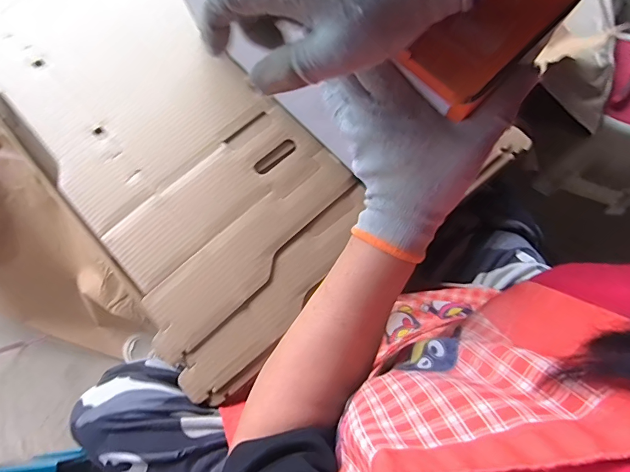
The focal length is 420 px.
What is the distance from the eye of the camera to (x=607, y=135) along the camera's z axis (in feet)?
2.896

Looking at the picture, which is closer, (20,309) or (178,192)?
(178,192)

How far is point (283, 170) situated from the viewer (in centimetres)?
51.1

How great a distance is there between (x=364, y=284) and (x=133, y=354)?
0.702 meters

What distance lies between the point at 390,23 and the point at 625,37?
1043 millimetres

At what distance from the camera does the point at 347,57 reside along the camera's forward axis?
0.207 metres

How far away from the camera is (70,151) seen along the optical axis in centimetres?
51.6

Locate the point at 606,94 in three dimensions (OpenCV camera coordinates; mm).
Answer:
(593, -290, 881)

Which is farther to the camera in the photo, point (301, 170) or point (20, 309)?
point (20, 309)

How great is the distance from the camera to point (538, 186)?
1066 millimetres

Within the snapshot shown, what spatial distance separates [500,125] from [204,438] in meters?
0.378

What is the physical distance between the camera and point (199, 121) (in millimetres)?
526

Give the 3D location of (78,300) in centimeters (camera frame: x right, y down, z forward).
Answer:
(-50.1, 13.7, 86.9)

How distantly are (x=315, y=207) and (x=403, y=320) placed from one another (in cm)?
16.7

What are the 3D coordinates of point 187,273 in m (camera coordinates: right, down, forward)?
(-0.144, 0.043, 0.469)

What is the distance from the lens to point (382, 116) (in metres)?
0.259

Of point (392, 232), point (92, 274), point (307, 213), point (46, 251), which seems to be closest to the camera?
point (392, 232)

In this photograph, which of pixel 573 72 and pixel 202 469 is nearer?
pixel 202 469

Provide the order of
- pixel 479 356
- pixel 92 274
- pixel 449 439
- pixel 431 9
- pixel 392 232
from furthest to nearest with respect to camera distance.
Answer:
pixel 92 274, pixel 392 232, pixel 479 356, pixel 431 9, pixel 449 439

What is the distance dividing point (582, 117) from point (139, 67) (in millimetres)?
780

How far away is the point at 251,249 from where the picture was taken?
48.1 centimetres

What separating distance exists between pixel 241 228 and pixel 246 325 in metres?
0.111

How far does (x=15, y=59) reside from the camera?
0.554m
